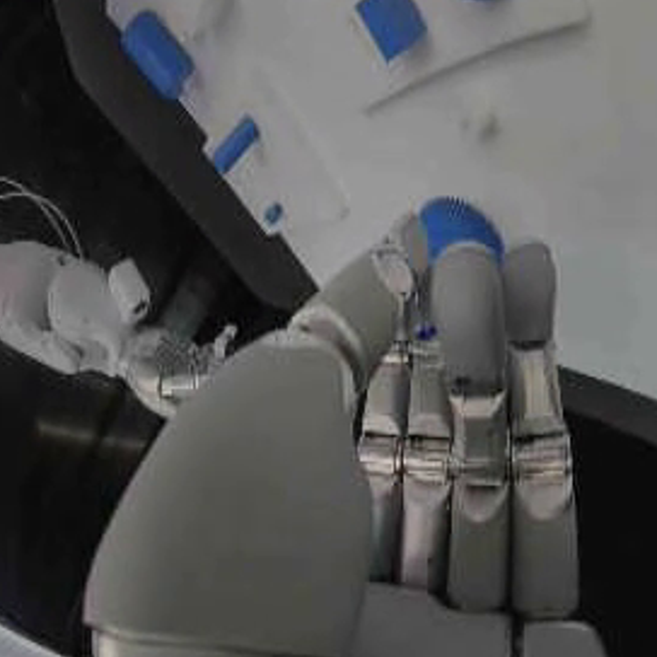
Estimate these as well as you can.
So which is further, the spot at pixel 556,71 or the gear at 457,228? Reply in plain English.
The gear at 457,228 sits farther back.
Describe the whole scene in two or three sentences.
A grey robotic hand with jointed fingers reaches over a white surface and holds a blue round piece with a ridged edge. Several other blue pieces sit on the white surface, some on flat white panels. Another robotic hand is visible on the left against a dark background.
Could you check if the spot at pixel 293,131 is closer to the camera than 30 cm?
yes
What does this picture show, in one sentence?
A grey robotic hand is gripping a blue ridged piece above a white surface with other blue pieces on it.
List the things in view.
Two robotic hands, blue pieces, white panels, white dark-edged surface, thin white cables
